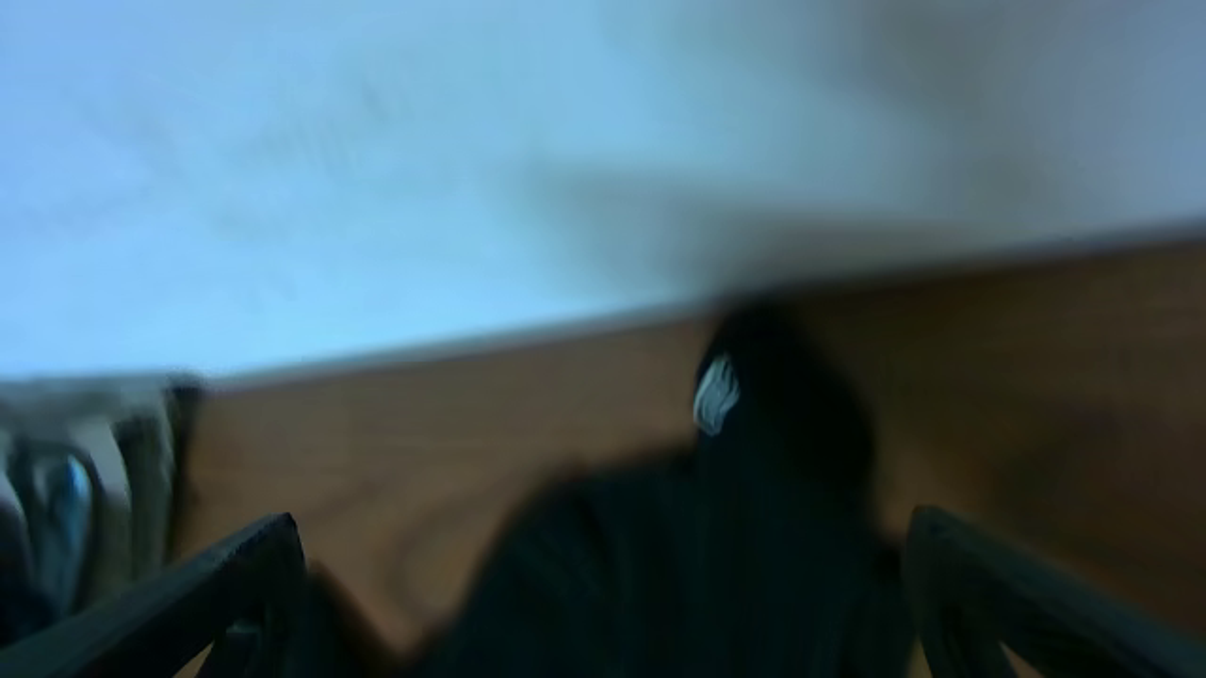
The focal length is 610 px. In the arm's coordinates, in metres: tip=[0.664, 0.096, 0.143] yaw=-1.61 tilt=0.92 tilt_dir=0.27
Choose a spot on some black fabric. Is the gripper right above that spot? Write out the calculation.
Black fabric: pixel (698, 565)
Going straight down, the gripper lands at: (743, 594)
Offset right in the image ≈ -0.015 m
Offset up in the image ≈ 0.009 m
Image right, in the arm's axes = (cos(yaw), sin(yaw)) = (cos(-1.61), sin(-1.61)) = (-0.039, -0.999)
Image up, in the arm's axes = (-sin(yaw), cos(yaw)) = (0.999, -0.039)
Move = offset right * image right + offset up * image up = -0.015 * (-0.039, -0.999) + 0.009 * (0.999, -0.039) = (0.010, 0.015) m
New position = tip + move = (0.664, 0.096) + (0.010, 0.015) = (0.674, 0.111) m
Distance to move = sqrt(0.010^2 + 0.015^2) = 0.018 m
Lined up (within 0.02 m)? 0.018 < 0.02, so yes
